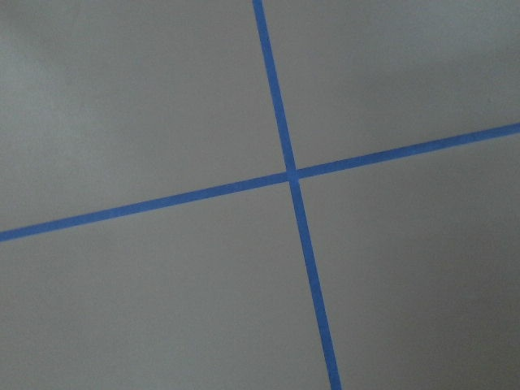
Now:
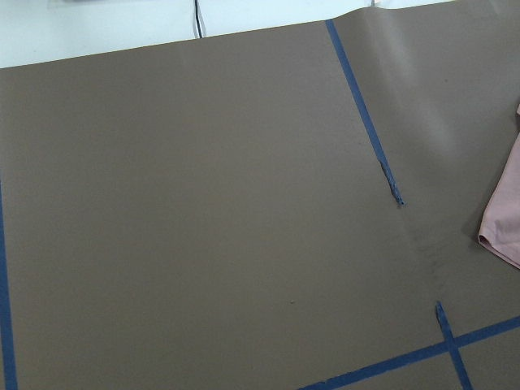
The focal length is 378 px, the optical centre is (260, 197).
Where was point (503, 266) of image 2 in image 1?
out of view
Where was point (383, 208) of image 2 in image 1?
out of view
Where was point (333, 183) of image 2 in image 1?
out of view
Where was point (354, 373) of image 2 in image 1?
out of view
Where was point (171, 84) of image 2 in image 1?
out of view
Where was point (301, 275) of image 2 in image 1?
out of view
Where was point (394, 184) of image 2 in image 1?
out of view
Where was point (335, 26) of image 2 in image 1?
out of view
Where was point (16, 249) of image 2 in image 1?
out of view
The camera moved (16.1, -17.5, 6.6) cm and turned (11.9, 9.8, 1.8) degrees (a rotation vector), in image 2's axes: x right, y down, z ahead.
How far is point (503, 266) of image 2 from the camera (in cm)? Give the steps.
Same point in image 1: out of view, so can't triangulate
Depth: about 40.4 cm
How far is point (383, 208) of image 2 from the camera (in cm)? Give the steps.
Same point in image 1: out of view, so can't triangulate
Depth: about 41.1 cm
